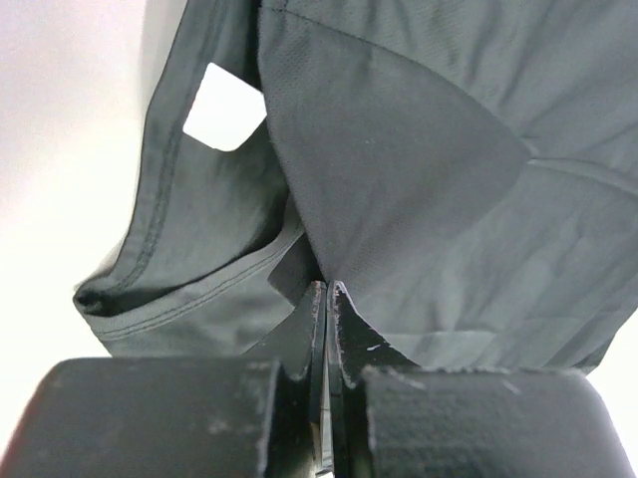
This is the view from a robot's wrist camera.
Work out how far the white neck label at column 224, row 107 is from the camera's viewpoint. Answer: 151 mm.
Please report the distance between the lens and pixel column 330, row 292. Answer: Around 131 mm.
Depth ordering question: pixel column 432, row 206 in front of pixel column 138, row 308 relative to the camera? Answer: No
Which sits further from the lens, pixel column 37, row 63 or pixel column 471, row 235? Answer: pixel column 471, row 235
What's the z-distance of pixel column 52, row 452 from the camera? Answer: 30 mm or so.
